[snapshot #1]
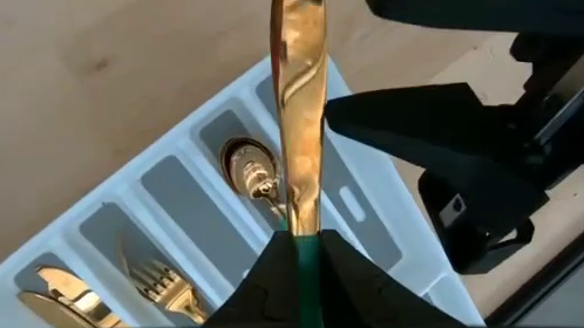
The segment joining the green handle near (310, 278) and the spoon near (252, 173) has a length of 22.1 cm.
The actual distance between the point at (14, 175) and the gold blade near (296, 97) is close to 25.4 cm.
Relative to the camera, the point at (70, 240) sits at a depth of 26.0 cm.
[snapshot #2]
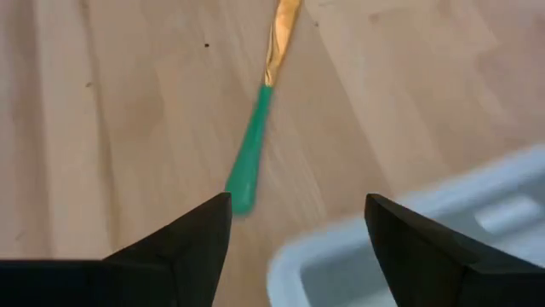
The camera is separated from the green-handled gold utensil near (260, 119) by 21.1 cm.
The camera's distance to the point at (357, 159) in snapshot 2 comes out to 20.0 cm.
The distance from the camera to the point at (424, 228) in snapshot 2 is 7.6 cm.
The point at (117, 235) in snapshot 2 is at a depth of 18.9 cm.
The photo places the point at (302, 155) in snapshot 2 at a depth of 20.2 cm.
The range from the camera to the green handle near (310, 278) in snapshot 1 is 8.6 cm.
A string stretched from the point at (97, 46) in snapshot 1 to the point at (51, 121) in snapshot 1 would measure 6.4 cm.
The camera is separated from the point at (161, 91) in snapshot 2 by 22.1 cm.
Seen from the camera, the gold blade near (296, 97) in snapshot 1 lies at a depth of 10.1 cm.
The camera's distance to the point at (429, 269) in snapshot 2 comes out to 6.9 cm.
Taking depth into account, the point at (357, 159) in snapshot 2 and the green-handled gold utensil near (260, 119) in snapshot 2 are 7.8 cm apart.
